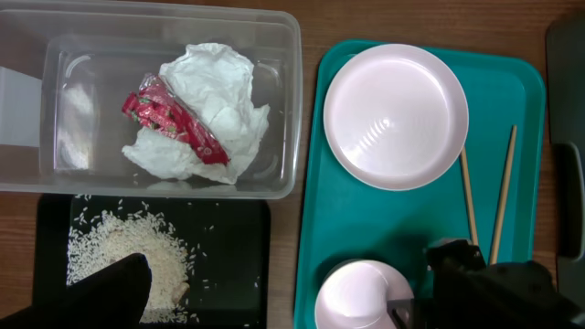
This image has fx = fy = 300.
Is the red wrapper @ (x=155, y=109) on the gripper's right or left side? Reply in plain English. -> With the gripper as reference, the red wrapper @ (x=155, y=109) sits to the left.
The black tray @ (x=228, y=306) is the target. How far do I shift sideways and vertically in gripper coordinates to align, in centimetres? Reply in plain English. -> The alignment correction needed for the black tray @ (x=228, y=306) in gripper coordinates is 8.3 centimetres to the left and 26.0 centimetres down.
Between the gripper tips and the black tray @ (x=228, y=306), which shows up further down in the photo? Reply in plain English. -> In the photo, the black tray @ (x=228, y=306) appears further down.
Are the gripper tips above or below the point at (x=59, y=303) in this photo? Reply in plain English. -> In the photo, the gripper tips are above the point at (x=59, y=303).
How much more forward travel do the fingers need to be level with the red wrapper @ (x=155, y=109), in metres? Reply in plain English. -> The remaining forward travel before the fingers are even with the red wrapper @ (x=155, y=109) is 0.269 metres.
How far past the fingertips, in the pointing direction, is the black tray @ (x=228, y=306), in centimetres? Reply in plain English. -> Along where the gripper points, the separation between its tips and the black tray @ (x=228, y=306) is 19.2 centimetres.
